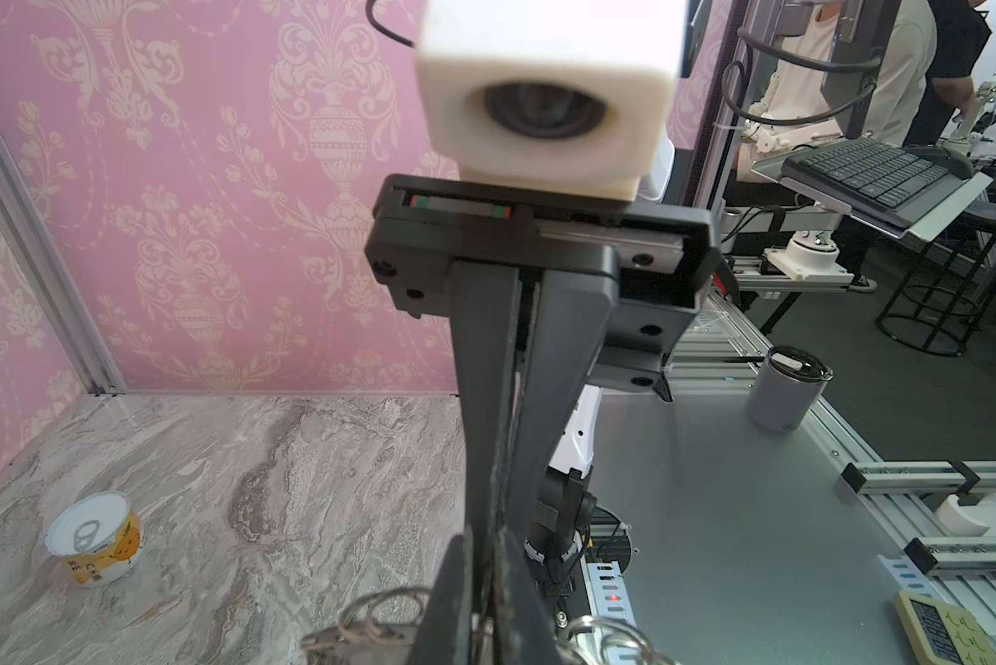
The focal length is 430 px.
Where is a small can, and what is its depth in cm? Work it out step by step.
Location: (94, 534)
Edges: (73, 504), (123, 574)
Apparent size = sqrt((123 - 73)**2 + (574 - 504)**2) = 86 px
Real size ~ 9.6 cm
Depth = focal length * real size / apparent size = 430 * 9.6 / 86 = 48.0 cm
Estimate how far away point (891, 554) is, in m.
0.541
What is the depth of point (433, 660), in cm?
6.1
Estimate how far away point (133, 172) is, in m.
0.617
